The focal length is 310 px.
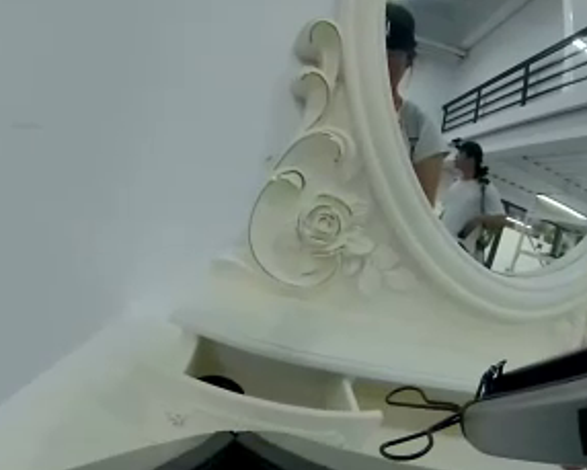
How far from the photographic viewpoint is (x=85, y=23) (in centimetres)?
35.4

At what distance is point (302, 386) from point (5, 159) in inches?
22.09

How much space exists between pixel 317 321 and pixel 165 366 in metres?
0.174

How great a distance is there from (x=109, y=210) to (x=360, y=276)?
1.137 feet

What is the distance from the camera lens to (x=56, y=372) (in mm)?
226

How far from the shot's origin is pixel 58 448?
0.153 metres

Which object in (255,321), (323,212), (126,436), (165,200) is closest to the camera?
(126,436)

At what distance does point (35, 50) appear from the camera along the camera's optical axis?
0.356m

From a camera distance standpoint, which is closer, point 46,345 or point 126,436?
point 126,436

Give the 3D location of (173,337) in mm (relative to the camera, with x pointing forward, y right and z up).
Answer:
(244, -103, -89)

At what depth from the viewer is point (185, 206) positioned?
390mm

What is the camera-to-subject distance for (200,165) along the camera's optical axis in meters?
0.385

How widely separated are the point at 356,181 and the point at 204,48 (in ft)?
0.835

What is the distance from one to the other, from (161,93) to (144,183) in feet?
0.403

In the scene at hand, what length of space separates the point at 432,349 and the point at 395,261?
4.32 inches

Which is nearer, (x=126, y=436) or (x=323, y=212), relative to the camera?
(x=126, y=436)

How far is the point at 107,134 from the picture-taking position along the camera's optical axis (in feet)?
1.239

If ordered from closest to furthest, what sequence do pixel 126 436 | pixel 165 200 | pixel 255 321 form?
1. pixel 126 436
2. pixel 255 321
3. pixel 165 200

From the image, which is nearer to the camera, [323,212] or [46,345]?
[323,212]

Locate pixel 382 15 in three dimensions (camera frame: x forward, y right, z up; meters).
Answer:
(0.326, 0.107, 0.248)

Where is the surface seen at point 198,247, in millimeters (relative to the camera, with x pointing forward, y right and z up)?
(394, -125, -15)

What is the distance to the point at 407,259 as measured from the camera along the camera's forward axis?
36.9 cm

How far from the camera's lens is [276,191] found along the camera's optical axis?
35.3 cm
